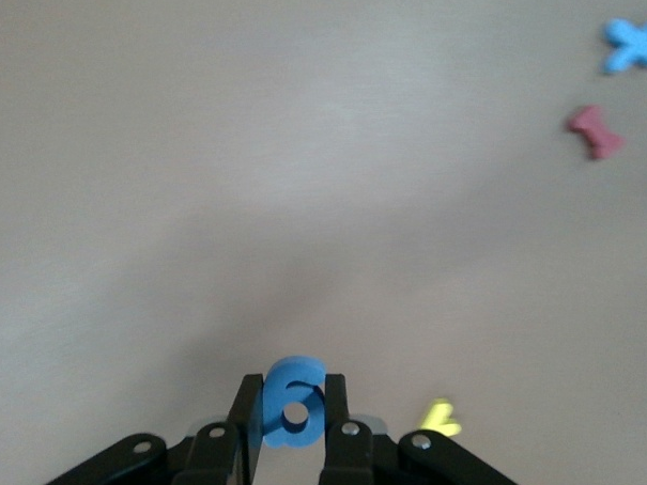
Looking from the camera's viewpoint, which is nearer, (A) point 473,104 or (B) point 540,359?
(A) point 473,104

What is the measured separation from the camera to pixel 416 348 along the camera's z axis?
0.264 m

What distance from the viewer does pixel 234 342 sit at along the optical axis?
0.838ft

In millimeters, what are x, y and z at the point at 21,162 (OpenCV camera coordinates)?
(-173, -46, 234)

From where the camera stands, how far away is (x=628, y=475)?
28.5 cm

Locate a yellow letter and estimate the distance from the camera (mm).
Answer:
(441,420), 266 mm

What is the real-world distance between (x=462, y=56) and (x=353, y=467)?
232 mm

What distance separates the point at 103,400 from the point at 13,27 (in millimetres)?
222

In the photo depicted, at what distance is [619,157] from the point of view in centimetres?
25.7

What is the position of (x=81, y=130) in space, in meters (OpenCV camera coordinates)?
(-0.138, -0.064, 0.234)

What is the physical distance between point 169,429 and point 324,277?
13.9cm

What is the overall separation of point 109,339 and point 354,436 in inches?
7.71

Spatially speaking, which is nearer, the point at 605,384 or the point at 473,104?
the point at 473,104

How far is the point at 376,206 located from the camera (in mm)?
251

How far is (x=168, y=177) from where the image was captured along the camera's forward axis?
0.241 metres

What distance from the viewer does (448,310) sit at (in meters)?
0.262

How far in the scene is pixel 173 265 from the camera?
247 mm
